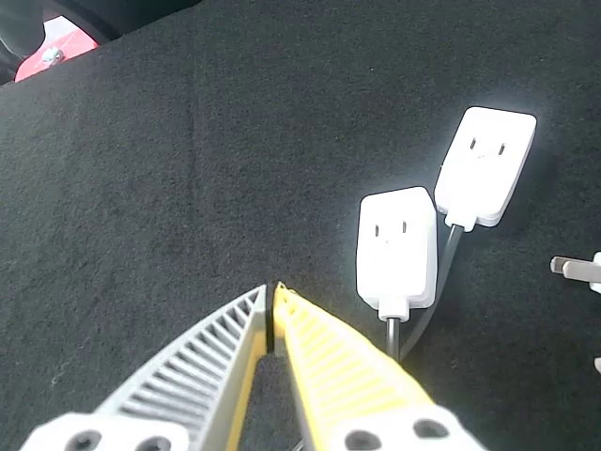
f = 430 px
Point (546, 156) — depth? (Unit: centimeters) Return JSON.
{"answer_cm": 20.0}
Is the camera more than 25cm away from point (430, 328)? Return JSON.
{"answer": false}
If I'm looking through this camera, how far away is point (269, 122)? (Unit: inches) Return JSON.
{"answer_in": 10.5}
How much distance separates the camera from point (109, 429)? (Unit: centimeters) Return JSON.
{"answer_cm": 7.1}
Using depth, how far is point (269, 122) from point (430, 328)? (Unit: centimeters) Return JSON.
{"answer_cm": 15.7}
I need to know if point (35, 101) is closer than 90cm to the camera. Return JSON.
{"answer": true}
